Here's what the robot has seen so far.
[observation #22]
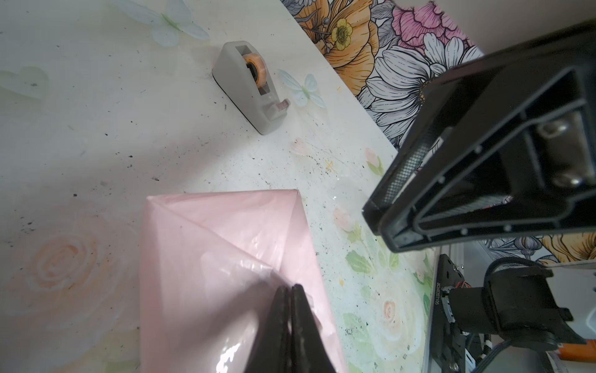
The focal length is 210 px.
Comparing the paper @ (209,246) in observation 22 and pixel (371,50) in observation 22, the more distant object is pixel (371,50) in observation 22.
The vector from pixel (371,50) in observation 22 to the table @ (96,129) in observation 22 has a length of 58 centimeters.
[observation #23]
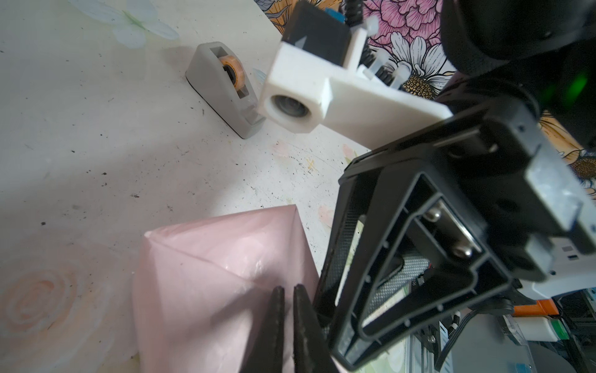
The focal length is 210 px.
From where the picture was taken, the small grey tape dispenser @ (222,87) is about 27 centimeters away.
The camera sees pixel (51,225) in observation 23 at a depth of 16 centimeters.
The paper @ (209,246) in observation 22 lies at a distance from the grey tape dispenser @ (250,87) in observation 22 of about 24 centimeters.
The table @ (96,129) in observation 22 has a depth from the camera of 20 centimeters.
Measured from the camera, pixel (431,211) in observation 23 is 9 centimeters away.
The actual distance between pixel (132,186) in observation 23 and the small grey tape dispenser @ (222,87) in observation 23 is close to 15 centimeters.
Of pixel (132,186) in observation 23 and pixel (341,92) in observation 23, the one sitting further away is pixel (132,186) in observation 23.
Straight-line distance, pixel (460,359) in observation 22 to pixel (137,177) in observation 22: 50 centimeters.
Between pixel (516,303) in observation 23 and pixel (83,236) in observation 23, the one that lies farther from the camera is pixel (516,303) in observation 23.
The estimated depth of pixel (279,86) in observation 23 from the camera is 9 centimeters.
